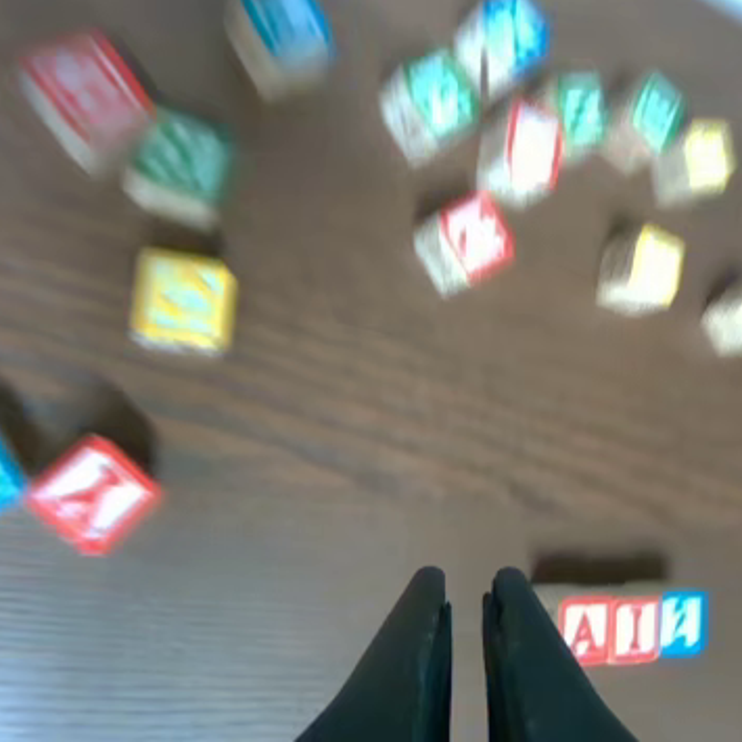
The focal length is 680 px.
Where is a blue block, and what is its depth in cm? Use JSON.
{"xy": [682, 619], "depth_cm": 34.4}
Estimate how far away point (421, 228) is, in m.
0.331
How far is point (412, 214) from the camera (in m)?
0.329
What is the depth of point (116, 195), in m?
0.270
